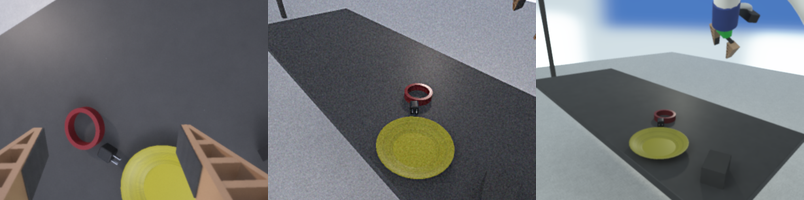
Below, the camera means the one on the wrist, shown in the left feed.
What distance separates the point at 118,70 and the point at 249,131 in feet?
0.88

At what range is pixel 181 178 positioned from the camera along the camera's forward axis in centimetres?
43.0

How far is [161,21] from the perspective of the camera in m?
0.41

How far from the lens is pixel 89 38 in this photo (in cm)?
47.5

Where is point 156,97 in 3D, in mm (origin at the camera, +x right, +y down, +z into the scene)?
(45, -6, 434)

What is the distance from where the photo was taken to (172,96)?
422 millimetres

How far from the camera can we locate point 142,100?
0.45 meters

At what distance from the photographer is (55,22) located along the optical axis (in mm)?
505

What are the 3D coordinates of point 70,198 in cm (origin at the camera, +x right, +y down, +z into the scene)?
(-15.9, 24.7, 54.2)

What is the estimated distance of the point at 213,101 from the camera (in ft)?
1.30

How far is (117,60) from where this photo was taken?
45.6 cm

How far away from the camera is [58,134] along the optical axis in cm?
53.6

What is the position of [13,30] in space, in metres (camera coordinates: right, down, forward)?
(-0.342, -0.196, 0.561)
